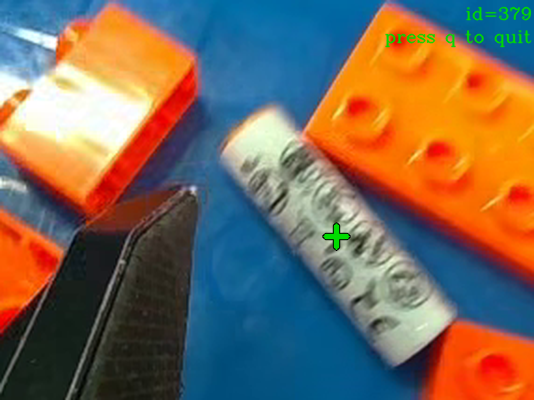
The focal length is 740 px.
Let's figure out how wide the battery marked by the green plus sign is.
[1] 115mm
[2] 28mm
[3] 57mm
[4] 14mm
[4]
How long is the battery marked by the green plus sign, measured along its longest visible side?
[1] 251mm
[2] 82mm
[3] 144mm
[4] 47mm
[4]
